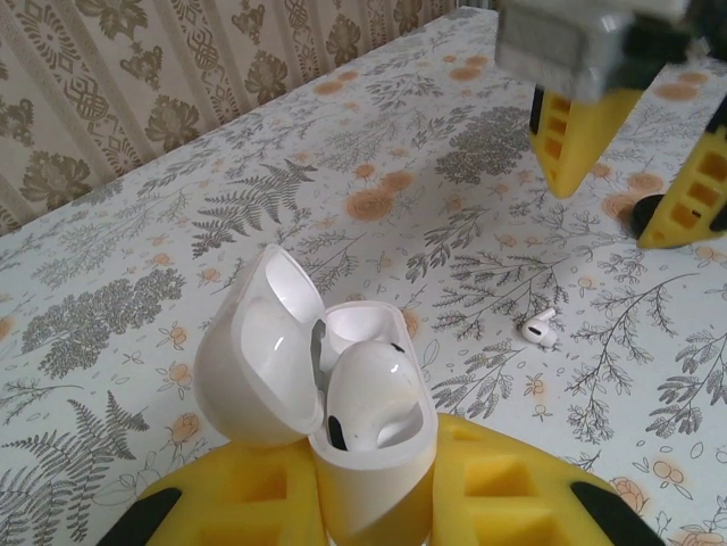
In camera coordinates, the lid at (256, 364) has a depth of 6.2 cm.
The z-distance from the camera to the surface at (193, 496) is 6.1 cm.
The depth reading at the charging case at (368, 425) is 6.8 cm.
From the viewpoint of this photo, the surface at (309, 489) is 6.2 cm away.
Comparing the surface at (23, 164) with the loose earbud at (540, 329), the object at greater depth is the surface at (23, 164).
